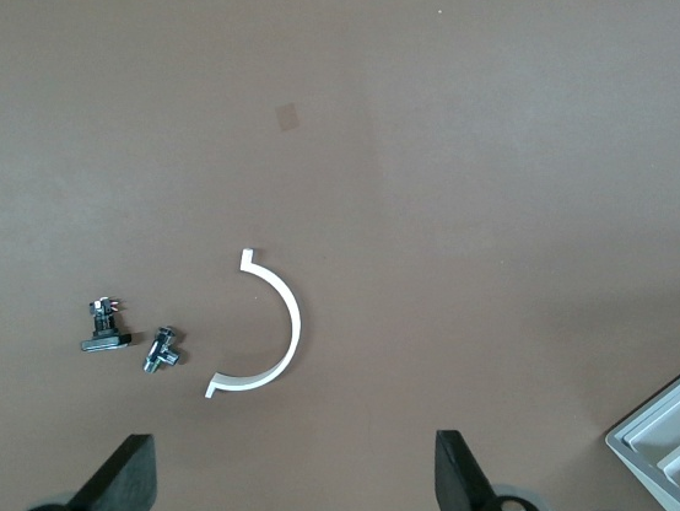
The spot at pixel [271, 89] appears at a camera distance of 571 mm.
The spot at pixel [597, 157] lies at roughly 572 mm from the camera.
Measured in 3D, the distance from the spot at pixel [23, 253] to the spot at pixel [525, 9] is 683 mm.
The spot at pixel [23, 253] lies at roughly 595 mm from the camera.
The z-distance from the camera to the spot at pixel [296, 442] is 614 mm.
